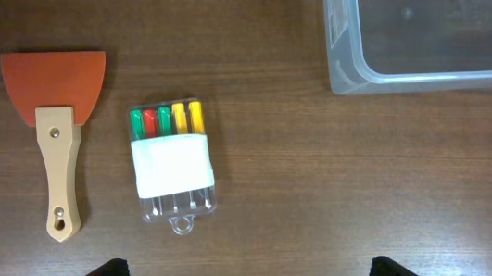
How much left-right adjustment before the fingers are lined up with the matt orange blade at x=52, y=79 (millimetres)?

left 190 millimetres

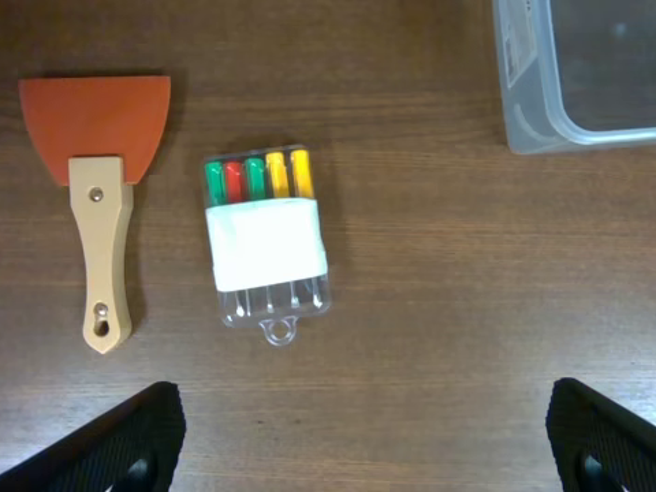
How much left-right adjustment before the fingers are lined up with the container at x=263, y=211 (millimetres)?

left 65 millimetres

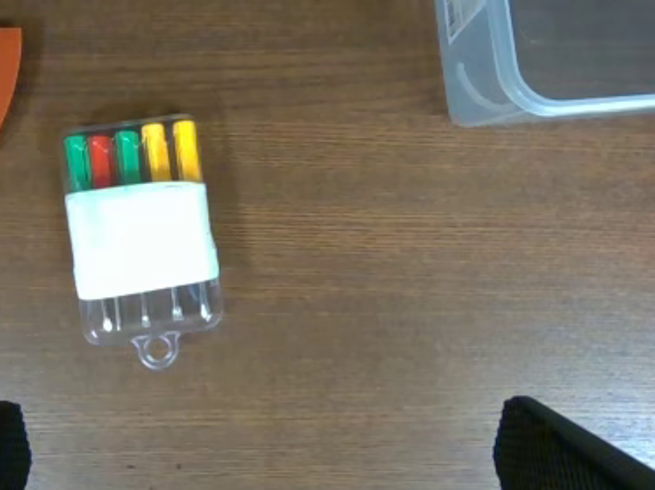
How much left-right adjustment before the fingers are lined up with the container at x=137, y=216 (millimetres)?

left 63 millimetres

